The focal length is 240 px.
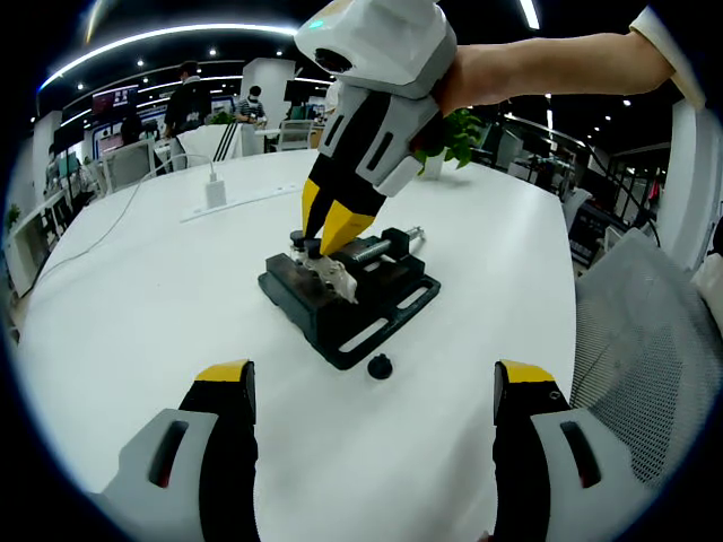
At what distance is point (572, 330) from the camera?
218 mm

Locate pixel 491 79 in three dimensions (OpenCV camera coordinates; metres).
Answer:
(0.074, -0.113, 0.100)

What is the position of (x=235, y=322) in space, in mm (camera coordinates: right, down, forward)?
(-121, 53, 186)

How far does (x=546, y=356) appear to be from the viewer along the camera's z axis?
0.608ft

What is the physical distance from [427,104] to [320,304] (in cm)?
14.5

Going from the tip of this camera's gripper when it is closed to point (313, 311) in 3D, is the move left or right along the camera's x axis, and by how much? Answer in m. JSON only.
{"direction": "left", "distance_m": 0.043}

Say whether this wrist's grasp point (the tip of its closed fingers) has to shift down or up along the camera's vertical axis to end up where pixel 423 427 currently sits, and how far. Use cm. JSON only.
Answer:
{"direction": "down", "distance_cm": 5.3}

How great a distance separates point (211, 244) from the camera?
284mm

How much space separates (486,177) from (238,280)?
4.059ft

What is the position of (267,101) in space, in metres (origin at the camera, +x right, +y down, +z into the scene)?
(-2.297, -3.601, 4.042)

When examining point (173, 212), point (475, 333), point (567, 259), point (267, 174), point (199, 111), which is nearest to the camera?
point (475, 333)

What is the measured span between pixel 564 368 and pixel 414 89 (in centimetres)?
27.9

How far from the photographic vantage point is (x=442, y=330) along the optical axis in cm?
21.2

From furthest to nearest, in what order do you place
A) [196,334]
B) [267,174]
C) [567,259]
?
[267,174] > [567,259] > [196,334]

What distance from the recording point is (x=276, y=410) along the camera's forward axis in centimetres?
12.9

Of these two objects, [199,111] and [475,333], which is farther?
[199,111]

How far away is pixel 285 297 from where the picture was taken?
0.612ft

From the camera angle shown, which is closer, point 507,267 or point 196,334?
point 196,334

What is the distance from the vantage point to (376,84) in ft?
0.36

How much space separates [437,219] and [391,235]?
0.22m

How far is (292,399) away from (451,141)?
0.77 m

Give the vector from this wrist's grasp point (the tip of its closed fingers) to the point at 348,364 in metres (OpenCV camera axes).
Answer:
(-0.020, 0.016, 0.051)

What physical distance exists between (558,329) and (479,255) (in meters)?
0.17

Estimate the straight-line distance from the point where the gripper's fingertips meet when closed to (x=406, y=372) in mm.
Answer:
65

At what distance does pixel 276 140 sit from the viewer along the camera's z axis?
3.27m

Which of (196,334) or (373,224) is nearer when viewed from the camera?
(196,334)

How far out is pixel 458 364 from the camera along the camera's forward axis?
0.588 ft
